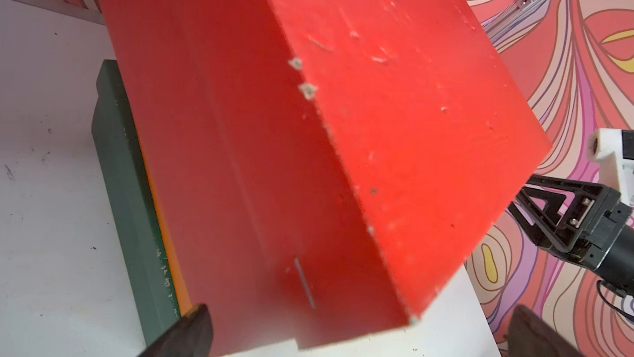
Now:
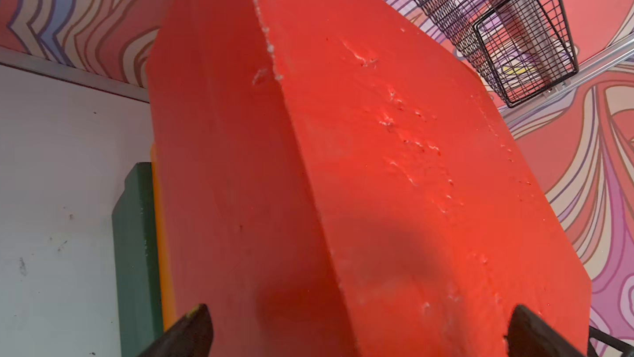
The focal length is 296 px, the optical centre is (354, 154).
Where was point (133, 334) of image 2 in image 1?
[130, 229]
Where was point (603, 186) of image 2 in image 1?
[575, 89]
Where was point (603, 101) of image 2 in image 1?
[576, 6]
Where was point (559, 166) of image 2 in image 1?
[534, 77]
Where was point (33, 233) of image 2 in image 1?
[14, 144]
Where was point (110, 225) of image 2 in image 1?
[91, 140]
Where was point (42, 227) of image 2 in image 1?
[22, 139]
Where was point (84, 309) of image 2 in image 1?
[79, 211]
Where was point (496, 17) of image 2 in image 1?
out of view
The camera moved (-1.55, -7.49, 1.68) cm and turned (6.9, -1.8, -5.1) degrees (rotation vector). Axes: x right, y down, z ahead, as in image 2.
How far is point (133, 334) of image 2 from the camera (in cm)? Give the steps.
Match in image 1: (130, 229)
Lens distortion: small, but non-square pixels can throw off triangulation
Depth by eye: about 26.9 cm
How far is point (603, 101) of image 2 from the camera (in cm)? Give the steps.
Match in image 1: (576, 6)
Lens distortion: small, but non-square pixels can throw off triangulation
Depth by eye: about 67.3 cm
